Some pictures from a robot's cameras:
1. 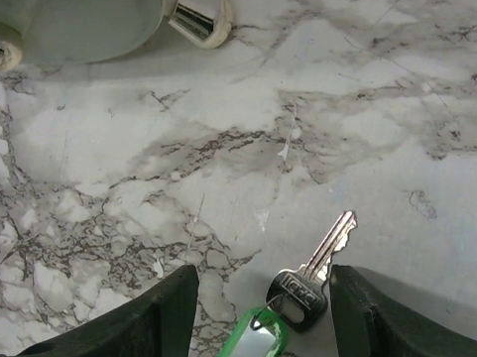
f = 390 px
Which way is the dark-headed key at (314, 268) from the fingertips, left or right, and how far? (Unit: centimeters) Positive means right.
+2.0
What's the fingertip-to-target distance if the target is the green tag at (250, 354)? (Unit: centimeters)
4.1
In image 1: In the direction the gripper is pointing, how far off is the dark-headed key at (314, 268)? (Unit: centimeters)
0.6
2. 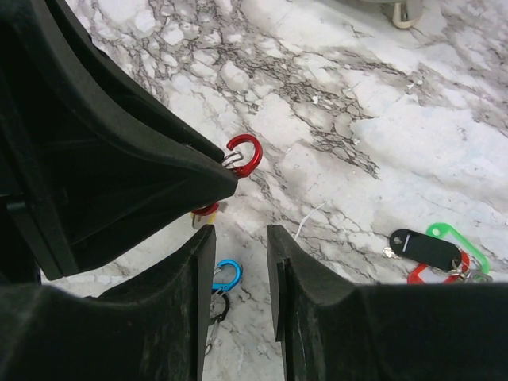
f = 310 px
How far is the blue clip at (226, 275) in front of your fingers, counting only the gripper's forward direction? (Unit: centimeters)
2.7
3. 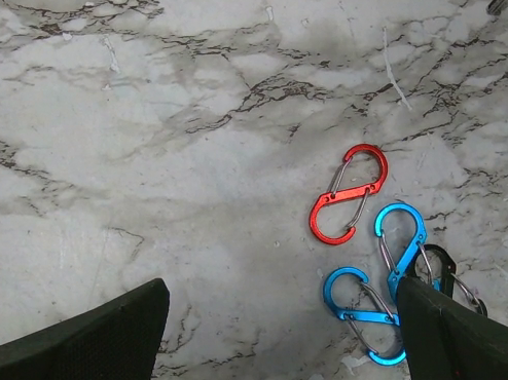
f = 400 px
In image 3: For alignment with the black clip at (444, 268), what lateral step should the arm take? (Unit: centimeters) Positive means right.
+7.6
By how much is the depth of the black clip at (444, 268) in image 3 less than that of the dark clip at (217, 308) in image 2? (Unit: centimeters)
4.9
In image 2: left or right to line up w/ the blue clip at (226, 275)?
left
